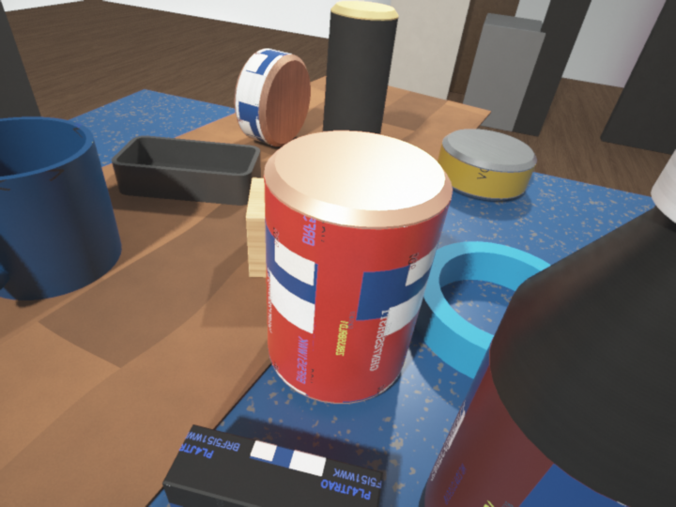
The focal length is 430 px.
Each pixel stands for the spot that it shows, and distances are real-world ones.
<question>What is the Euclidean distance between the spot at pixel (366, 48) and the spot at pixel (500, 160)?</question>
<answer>5.7 in</answer>
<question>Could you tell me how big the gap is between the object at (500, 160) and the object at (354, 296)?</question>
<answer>6.9 in</answer>
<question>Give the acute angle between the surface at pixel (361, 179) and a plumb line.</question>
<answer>90°</answer>
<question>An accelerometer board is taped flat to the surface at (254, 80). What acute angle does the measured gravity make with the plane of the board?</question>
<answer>37°</answer>
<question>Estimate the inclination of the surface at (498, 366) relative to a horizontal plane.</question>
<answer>90°</answer>
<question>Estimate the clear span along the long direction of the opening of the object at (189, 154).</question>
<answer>3.9 in</answer>
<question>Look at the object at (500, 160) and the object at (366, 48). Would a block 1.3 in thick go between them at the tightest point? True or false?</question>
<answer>true</answer>
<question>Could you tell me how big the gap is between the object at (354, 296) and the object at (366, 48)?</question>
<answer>6.3 in</answer>
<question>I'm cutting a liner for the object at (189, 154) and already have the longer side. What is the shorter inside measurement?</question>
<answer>1.9 in</answer>
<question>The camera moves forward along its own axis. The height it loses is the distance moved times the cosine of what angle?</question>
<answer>52°</answer>
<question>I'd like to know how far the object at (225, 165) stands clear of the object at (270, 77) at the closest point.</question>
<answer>1.2 in</answer>
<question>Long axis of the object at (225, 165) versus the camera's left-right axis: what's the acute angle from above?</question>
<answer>2°</answer>
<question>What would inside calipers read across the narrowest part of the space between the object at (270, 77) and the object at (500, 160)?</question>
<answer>5.6 in</answer>
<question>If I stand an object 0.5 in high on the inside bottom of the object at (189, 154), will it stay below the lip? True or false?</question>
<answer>true</answer>
